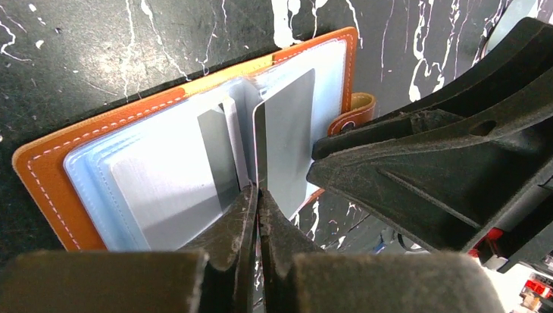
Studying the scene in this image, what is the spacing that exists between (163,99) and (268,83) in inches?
1.78

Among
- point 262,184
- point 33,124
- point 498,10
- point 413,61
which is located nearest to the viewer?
point 33,124

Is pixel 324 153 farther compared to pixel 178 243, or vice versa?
pixel 324 153

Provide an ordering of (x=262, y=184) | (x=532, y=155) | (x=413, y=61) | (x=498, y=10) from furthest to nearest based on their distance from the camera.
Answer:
(x=498, y=10) → (x=413, y=61) → (x=262, y=184) → (x=532, y=155)

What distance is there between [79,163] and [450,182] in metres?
0.147

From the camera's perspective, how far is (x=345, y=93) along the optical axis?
188 mm

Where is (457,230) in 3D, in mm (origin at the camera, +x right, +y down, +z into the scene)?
(85, 35, 156)

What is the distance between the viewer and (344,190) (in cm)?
16.6

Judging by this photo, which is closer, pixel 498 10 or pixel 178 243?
pixel 178 243

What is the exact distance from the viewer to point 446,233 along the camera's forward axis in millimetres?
158

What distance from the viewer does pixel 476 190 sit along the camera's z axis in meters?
0.146

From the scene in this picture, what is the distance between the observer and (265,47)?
14.4 cm

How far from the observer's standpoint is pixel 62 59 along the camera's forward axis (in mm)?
93

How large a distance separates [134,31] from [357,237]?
0.865 ft

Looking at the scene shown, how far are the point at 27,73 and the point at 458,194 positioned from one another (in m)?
0.168

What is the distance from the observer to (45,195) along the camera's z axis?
0.098 m

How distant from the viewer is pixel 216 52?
128 millimetres

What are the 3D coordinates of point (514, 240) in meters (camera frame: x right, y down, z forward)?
(0.103, 0.036, 0.145)

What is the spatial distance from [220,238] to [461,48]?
1.000 feet

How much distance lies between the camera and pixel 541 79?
0.407 feet

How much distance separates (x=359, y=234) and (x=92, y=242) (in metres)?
0.244

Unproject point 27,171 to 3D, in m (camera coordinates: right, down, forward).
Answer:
(-0.074, 0.004, 0.093)

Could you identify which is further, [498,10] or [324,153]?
[498,10]
